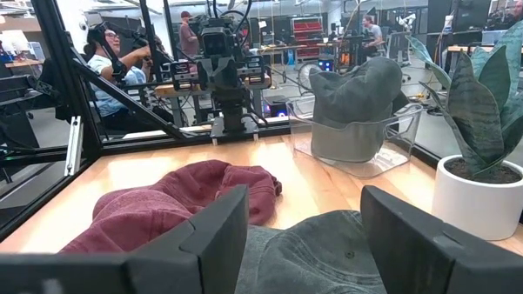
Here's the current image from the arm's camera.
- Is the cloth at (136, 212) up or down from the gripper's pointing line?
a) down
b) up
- a
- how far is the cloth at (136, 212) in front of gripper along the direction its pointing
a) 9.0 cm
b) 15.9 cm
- b
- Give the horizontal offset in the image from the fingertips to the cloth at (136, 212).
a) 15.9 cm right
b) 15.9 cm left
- b
